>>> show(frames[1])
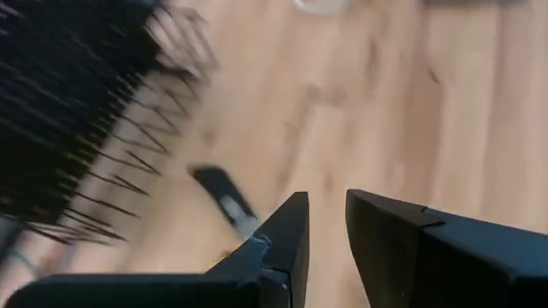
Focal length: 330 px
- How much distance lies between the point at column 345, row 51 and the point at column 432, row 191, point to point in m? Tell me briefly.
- Best guess: 0.242 m.
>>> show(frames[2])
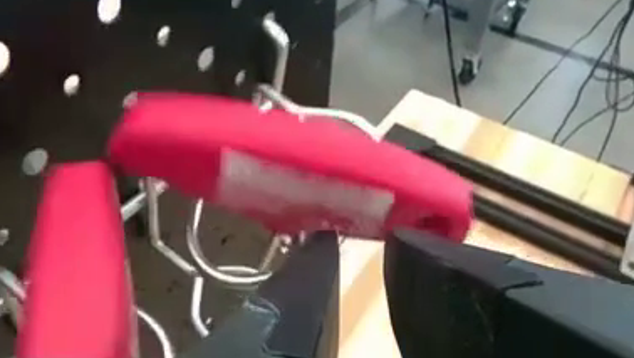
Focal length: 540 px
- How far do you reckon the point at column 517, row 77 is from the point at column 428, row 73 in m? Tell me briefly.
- Around 0.373 m.
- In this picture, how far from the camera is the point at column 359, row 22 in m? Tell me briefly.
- Roughly 2.617 m from the viewpoint.
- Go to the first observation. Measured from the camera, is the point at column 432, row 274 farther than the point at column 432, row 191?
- Nope
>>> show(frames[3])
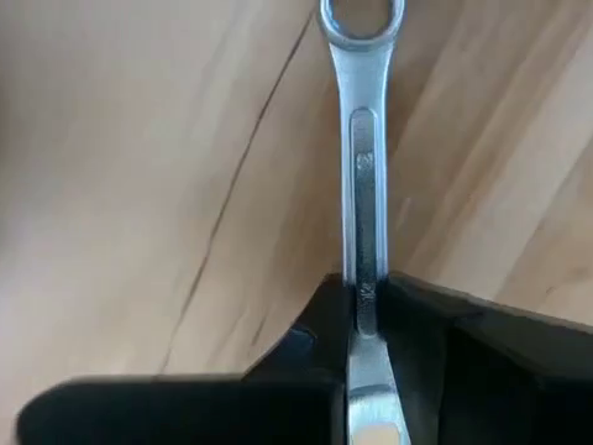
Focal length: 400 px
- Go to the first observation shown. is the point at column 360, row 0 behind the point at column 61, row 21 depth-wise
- Yep
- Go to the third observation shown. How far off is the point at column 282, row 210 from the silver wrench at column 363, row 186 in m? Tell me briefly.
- Close to 0.027 m.
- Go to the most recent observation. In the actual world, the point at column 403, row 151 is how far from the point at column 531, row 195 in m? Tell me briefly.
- 0.039 m
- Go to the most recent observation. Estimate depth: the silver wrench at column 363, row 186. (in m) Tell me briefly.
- 0.100 m from the camera.
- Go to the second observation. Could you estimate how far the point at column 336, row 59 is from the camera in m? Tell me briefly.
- Close to 2.368 m.
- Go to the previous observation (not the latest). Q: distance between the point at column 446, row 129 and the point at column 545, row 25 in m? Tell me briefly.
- Around 2.198 m, point to point.
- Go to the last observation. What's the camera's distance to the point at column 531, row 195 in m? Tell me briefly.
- Estimated at 0.107 m.
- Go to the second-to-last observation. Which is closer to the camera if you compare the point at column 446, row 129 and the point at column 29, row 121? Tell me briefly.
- The point at column 29, row 121 is closer to the camera.
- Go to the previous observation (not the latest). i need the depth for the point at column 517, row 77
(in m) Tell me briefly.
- That's 2.281 m.
